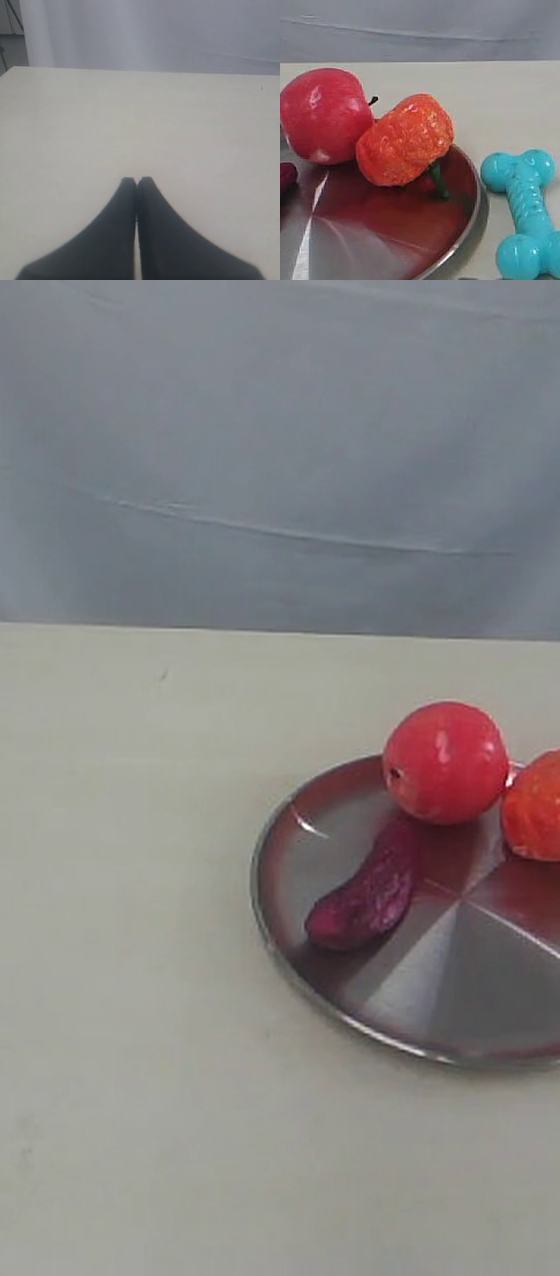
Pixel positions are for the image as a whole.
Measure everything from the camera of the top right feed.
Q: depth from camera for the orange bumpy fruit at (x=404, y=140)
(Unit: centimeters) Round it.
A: around 44 centimeters
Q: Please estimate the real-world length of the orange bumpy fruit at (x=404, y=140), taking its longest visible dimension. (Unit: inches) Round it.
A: around 3 inches
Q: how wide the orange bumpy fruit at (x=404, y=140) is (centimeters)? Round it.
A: around 5 centimeters
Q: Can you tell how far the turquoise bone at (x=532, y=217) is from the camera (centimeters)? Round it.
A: around 39 centimeters
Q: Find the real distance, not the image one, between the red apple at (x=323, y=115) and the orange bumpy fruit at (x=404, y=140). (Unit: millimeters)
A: around 76 millimeters
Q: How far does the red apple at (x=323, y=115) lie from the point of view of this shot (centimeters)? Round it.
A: around 46 centimeters
